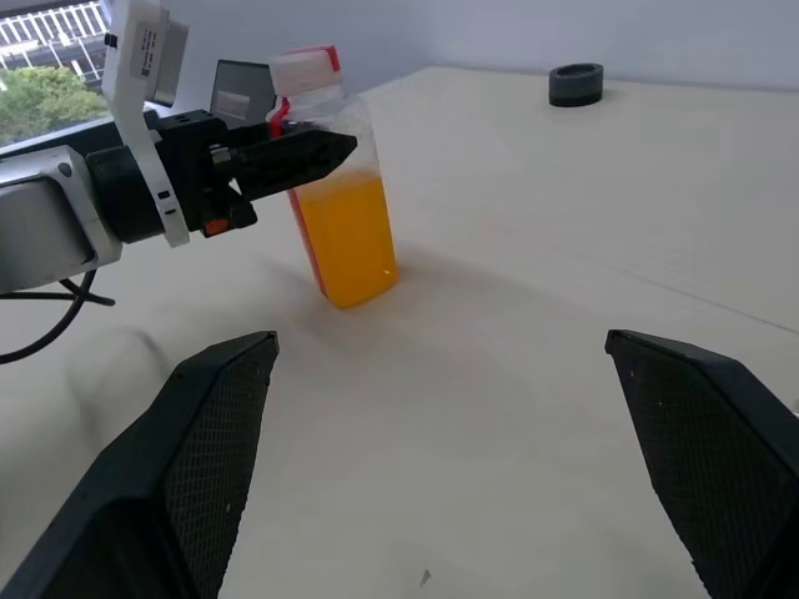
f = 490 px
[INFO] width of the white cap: 2.3 cm.
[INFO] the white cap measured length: 3.7 cm.
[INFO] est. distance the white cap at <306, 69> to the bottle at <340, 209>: 8.0 cm.
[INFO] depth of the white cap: 26.5 cm.
